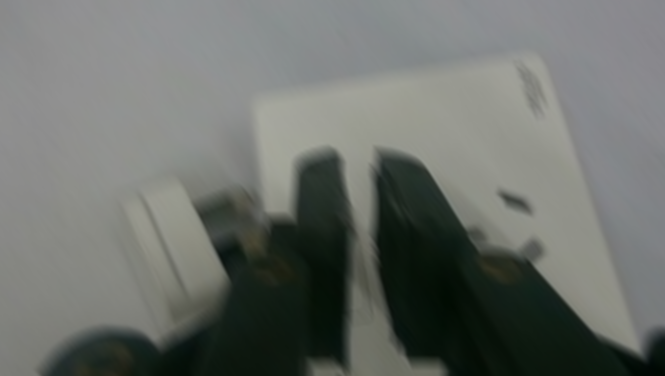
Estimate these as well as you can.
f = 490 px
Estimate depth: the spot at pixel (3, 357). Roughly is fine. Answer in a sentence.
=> In this image, the depth of the spot at pixel (3, 357) is roughly 143 mm.
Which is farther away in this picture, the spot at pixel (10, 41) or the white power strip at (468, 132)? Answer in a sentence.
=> Comparing the spot at pixel (10, 41) with the white power strip at (468, 132), the object at greater depth is the spot at pixel (10, 41).
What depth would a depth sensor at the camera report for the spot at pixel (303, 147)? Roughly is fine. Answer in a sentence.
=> The range from the camera to the spot at pixel (303, 147) is 131 mm.
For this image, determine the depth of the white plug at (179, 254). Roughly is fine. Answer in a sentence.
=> The camera is separated from the white plug at (179, 254) by 117 mm.
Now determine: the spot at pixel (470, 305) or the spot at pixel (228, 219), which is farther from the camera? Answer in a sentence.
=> Seen from the camera, of the spot at pixel (470, 305) and the spot at pixel (228, 219) the further one is the spot at pixel (228, 219).
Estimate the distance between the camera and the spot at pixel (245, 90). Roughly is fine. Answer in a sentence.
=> In camera coordinates, the spot at pixel (245, 90) has a depth of 161 mm.
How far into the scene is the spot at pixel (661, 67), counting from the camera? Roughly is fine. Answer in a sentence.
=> The distance from the camera to the spot at pixel (661, 67) is 161 mm.
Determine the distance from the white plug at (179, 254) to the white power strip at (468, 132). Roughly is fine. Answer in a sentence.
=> The white power strip at (468, 132) lies at a distance from the white plug at (179, 254) of about 81 mm.
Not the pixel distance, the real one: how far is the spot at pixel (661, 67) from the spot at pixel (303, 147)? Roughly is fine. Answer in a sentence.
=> From the spot at pixel (661, 67) to the spot at pixel (303, 147) it is 123 mm.
